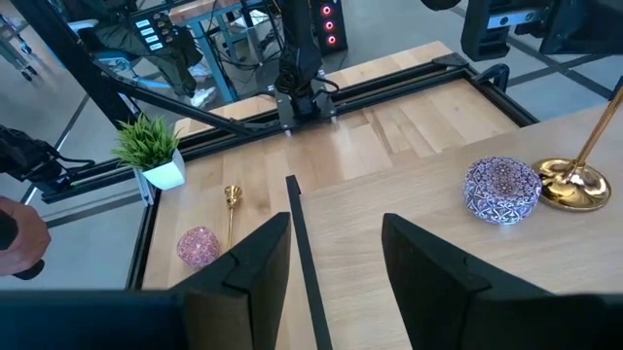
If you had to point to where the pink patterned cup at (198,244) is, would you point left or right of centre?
left
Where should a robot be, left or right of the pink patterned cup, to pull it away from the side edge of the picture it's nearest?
right
